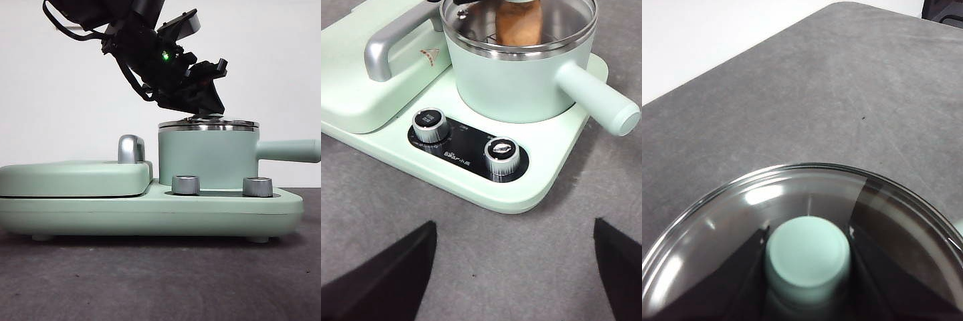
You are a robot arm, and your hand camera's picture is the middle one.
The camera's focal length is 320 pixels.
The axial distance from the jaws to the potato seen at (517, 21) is 24.2 cm.
